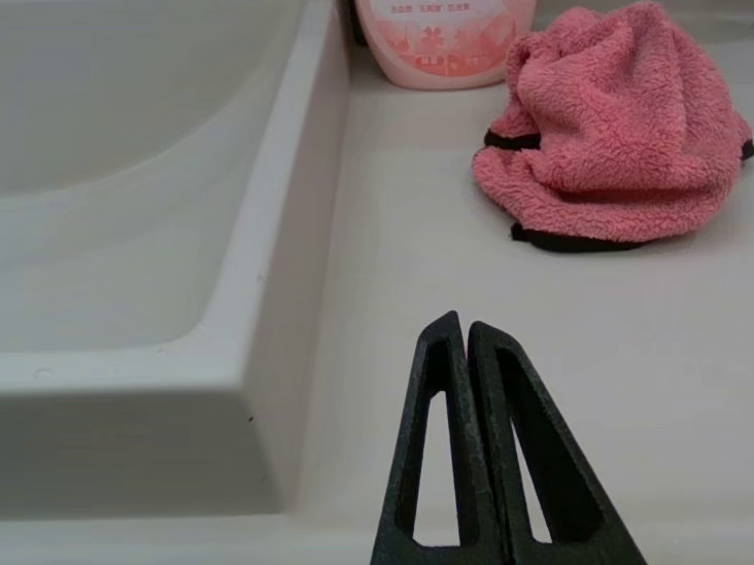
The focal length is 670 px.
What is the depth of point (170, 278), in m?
0.347
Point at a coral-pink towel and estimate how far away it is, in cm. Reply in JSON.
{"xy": [619, 143], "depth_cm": 27.9}
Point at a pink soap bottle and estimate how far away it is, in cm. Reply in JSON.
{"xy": [441, 35], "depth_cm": 39.6}
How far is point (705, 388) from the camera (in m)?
0.243
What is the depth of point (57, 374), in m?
0.177
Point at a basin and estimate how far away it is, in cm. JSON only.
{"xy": [78, 143], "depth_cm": 41.0}
